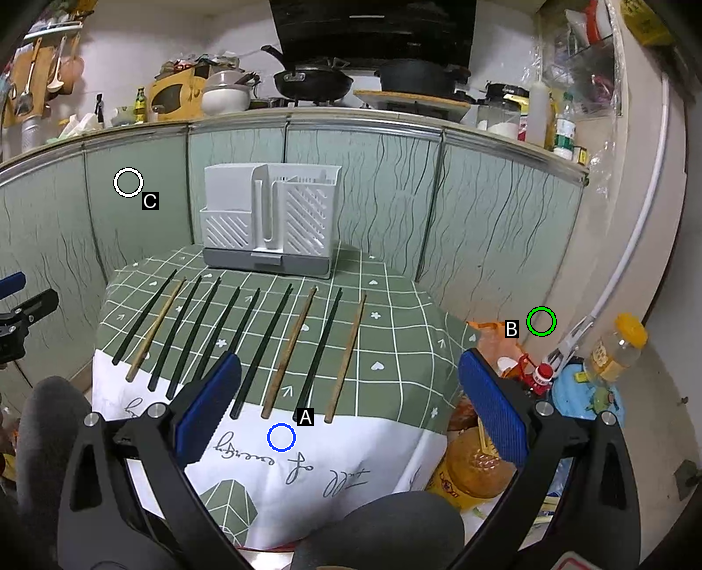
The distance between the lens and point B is 27 inches.
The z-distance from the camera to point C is 24 inches.
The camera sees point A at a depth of 8 inches.
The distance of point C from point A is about 35 inches.
